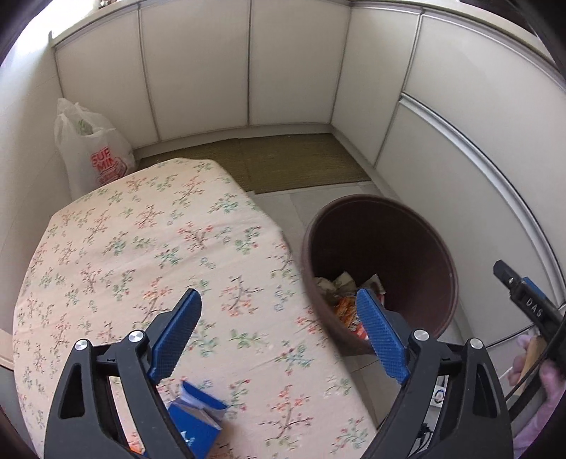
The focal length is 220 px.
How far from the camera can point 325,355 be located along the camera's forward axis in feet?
0.727

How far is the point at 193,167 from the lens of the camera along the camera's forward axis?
0.411m

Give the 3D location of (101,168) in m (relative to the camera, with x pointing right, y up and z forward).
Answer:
(-0.652, 0.241, 0.573)

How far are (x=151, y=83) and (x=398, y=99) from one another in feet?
2.844

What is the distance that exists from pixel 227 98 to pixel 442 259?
0.885 meters

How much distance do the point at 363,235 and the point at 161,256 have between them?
35.0 centimetres

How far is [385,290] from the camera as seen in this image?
449 mm

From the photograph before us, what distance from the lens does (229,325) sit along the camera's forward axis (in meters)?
0.237

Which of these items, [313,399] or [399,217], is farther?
[399,217]

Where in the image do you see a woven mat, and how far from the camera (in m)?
(300, 162), 0.866 m

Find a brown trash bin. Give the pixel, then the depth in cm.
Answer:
[406,225], 34.5 cm

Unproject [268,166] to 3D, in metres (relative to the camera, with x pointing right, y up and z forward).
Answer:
(-0.043, 0.269, 0.834)

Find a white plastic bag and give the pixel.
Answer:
[96,151]

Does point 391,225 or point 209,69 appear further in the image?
point 209,69

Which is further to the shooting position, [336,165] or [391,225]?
[336,165]

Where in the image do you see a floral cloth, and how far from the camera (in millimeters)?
[142,253], 281 millimeters

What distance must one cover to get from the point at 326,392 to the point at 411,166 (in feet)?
2.079

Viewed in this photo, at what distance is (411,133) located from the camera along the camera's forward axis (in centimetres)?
51.4

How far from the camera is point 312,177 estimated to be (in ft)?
2.669

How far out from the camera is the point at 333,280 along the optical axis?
1.632 ft

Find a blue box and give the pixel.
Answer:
[194,421]

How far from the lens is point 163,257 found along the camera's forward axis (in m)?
0.280
